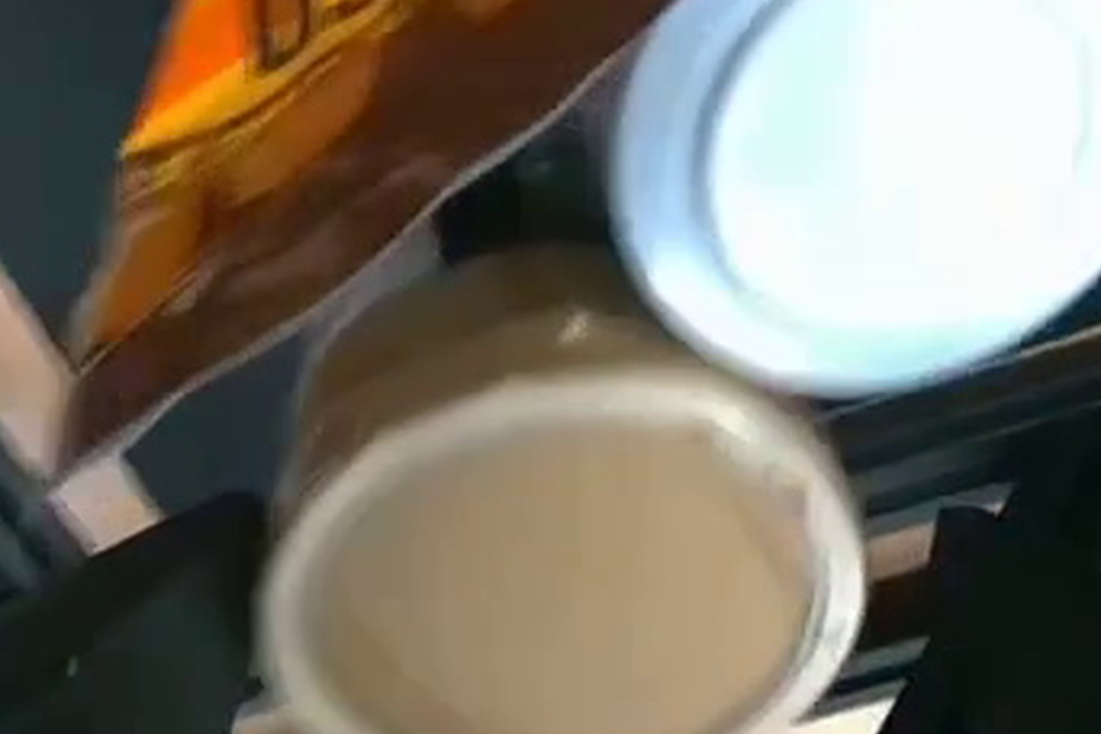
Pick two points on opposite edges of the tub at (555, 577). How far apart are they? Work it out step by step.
True size ≈ 5.8 cm
Edges: (275, 523), (857, 523)
Apparent size = 857 − 275 = 582 px
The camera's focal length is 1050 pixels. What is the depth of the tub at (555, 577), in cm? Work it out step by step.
Depth = focal length × true size / apparent size = 1050 × 5.8 / 582 = 10.5 cm
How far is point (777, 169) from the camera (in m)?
0.086
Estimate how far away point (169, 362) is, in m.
0.093
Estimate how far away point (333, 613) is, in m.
0.105
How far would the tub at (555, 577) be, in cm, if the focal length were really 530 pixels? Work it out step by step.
Depth = focal length × true size / apparent size = 530 × 5.8 / 582 = 5.3 cm
